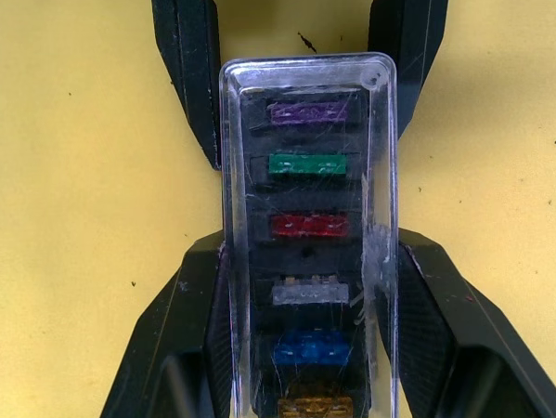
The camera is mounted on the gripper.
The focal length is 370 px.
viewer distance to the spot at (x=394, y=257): 3 in.
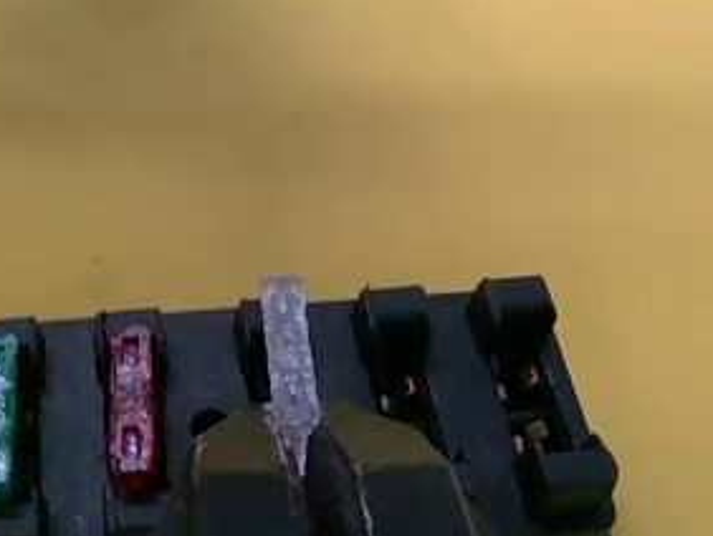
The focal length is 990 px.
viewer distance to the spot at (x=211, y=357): 5 in.
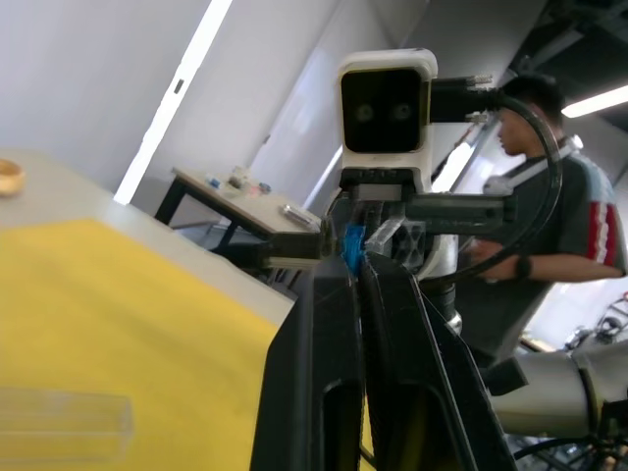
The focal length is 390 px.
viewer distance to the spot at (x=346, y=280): 3 in.
